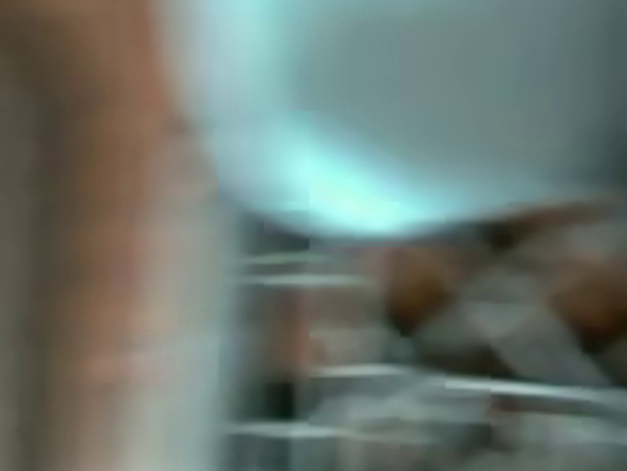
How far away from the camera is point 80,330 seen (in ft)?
0.96

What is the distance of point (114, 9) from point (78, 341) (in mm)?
112

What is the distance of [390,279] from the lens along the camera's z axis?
0.29 metres

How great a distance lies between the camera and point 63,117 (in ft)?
0.98

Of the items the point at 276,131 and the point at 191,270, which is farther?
the point at 191,270

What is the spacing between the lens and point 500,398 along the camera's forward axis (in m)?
0.28

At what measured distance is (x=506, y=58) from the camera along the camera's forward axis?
20.7cm

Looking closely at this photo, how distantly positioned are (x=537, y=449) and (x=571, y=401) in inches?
0.67

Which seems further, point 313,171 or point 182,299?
point 182,299

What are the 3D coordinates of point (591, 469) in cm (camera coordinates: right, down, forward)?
(7.7, 6.7, 28.4)

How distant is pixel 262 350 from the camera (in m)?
0.29

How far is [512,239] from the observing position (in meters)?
0.29

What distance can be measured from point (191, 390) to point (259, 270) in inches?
1.72

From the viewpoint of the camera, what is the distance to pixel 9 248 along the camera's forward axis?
0.29 m

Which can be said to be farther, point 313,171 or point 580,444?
point 580,444

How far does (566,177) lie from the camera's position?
221 mm

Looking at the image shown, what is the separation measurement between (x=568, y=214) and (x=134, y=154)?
13.4 cm

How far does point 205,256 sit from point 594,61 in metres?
0.12

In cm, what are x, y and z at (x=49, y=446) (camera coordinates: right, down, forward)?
(-8.5, 6.9, 28.8)

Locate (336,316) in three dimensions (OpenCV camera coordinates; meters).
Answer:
(0.006, 0.025, 0.289)

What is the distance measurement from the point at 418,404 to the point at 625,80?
0.11 meters
